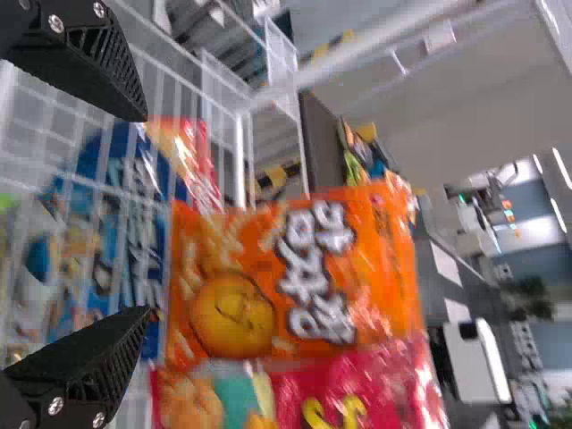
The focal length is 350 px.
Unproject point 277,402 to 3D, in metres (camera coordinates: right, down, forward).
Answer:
(-0.009, 0.139, 0.255)

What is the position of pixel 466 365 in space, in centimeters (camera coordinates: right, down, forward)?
(163.8, 143.4, 325.0)

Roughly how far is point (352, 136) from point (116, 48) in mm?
1249

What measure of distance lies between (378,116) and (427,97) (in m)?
0.221

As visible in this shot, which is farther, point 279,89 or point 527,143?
point 527,143

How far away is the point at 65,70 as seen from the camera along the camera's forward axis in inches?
4.52

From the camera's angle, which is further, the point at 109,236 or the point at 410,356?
the point at 109,236

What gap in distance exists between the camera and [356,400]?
0.802 ft

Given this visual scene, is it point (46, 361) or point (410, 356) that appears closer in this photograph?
point (46, 361)

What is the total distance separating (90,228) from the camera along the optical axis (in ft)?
1.238

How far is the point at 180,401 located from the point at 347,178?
3.419 feet

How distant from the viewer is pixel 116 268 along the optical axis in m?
0.359

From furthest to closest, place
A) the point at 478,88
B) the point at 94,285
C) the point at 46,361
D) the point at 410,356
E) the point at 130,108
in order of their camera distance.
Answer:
1. the point at 478,88
2. the point at 94,285
3. the point at 410,356
4. the point at 130,108
5. the point at 46,361

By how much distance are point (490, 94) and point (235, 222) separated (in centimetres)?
147.6

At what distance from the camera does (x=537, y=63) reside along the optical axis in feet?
4.198

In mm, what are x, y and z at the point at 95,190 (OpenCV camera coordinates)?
(-215, -24, 387)

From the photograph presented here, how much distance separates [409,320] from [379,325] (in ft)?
0.083

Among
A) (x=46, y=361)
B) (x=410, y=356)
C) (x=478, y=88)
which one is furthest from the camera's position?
(x=478, y=88)

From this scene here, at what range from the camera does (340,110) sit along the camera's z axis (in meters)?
1.654

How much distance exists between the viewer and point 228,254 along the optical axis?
0.301 m

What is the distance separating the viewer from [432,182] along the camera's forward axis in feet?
6.134

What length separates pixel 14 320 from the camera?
1.245 ft

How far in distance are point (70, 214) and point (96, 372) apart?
34.5cm
